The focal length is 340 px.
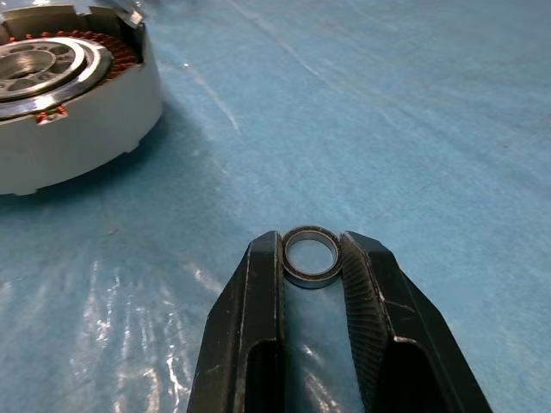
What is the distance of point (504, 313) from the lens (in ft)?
0.31

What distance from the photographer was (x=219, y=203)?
0.400ft

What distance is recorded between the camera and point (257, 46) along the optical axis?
205 mm

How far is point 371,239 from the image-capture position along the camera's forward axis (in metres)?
0.09

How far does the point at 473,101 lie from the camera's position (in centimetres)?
16.5

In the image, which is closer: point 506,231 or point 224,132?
point 506,231

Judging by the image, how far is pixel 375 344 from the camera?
6.7 centimetres

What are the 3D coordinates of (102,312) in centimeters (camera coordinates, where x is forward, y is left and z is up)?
(9.6, 4.8, -3.0)

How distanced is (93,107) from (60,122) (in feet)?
0.04

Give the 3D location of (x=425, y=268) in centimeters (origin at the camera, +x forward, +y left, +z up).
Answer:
(10.5, -4.7, -2.0)

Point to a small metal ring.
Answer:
(310,255)

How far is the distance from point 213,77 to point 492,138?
0.14 m

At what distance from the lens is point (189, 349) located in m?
0.09

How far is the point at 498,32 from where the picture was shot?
0.714ft

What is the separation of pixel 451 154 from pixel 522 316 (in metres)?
0.07

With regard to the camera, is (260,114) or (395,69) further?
(395,69)

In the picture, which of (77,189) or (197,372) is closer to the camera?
(197,372)
